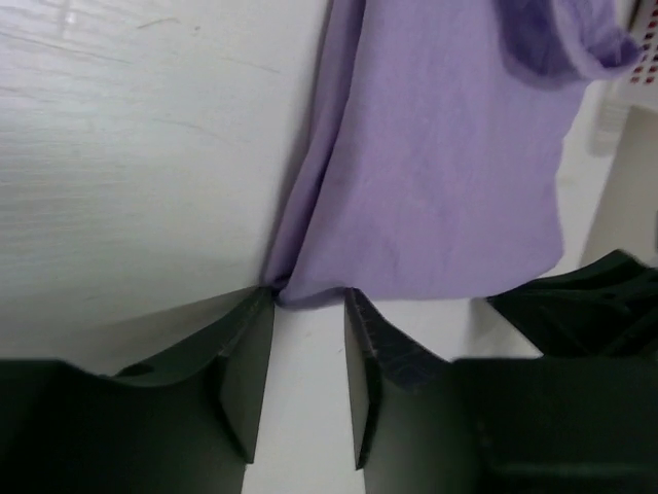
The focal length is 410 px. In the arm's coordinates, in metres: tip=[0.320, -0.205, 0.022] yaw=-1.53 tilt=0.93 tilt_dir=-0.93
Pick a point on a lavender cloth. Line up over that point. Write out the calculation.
Lavender cloth: pixel (442, 155)
Where the gripper would land: (304, 295)
Offset right in the picture ≈ 0.088 m
Offset up in the picture ≈ 0.039 m
Picture right, in the arm's axes = (cos(yaw), sin(yaw)) = (cos(-1.53), sin(-1.53)) = (0.041, -0.999)
Picture up, in the arm's axes = (-sin(yaw), cos(yaw)) = (0.999, 0.041)
Move = offset right × picture right + offset up × picture up = 0.088 × (0.041, -0.999) + 0.039 × (0.999, 0.041) = (0.043, -0.086) m
Goal = tip + move = (0.320, -0.205) + (0.043, -0.086) = (0.363, -0.291) m
Length of the move = √(0.043² + (-0.086)²) = 0.096 m
Already lined up (within 0.02 m)? 0.096 ≥ 0.02, so no
